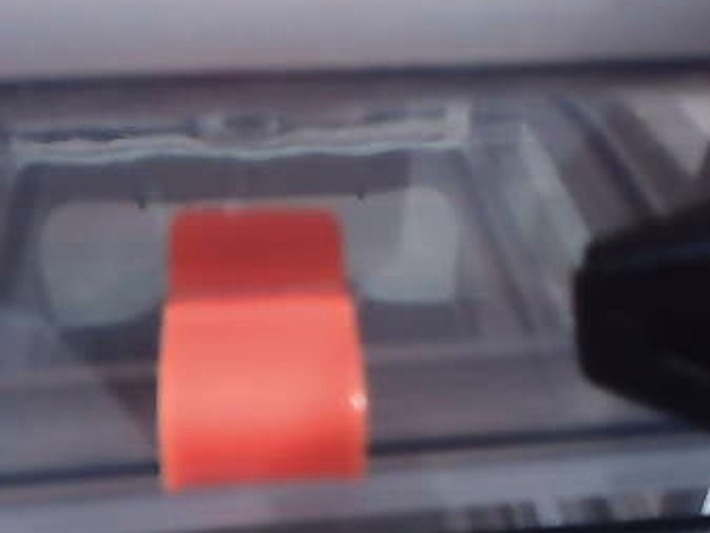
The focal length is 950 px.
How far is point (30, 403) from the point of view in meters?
0.085

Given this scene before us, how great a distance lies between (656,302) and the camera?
0.080m

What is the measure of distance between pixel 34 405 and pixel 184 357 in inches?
0.82

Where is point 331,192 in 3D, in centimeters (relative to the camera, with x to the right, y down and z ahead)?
(-0.2, -0.6, 7.9)

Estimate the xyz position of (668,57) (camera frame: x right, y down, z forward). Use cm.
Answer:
(2.6, -1.7, 8.0)

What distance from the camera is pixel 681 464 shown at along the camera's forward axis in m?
0.101

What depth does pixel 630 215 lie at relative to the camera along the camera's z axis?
8.5 centimetres

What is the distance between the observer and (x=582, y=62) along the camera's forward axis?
0.256 ft

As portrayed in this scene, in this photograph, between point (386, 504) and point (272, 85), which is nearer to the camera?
point (272, 85)

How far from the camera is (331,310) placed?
7.7 centimetres

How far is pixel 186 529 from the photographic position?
95 millimetres

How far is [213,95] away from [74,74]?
0.033 ft

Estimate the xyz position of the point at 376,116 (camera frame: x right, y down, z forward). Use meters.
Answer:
(0.002, -0.012, 0.076)

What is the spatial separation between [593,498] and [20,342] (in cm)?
6.4

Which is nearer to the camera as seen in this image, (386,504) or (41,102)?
(41,102)

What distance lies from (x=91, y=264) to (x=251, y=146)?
1.7 centimetres

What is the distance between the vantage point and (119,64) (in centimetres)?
7.2

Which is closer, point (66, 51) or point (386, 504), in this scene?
point (66, 51)

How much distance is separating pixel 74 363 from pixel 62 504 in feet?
0.052

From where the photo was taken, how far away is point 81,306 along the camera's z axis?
8.1cm

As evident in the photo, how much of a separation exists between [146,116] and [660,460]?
0.208 ft
